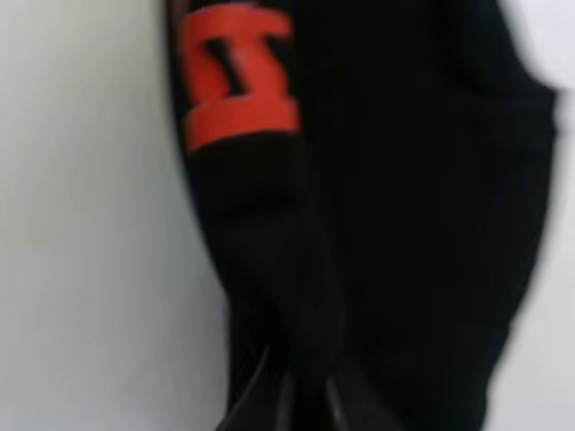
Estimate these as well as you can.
Tell me the distance from the viewpoint to the point at (105, 216). (Unit: centimeters) A rough figure will do. Number only. Answer: 27
please estimate depth for the black T-shirt at (413, 225)
(Unit: centimeters) A rough figure will do. Number only. Answer: 28
I want to know how far the point at (528, 259) is from the camera. (Unit: centimeters) A rough figure will do. Number only. Answer: 30
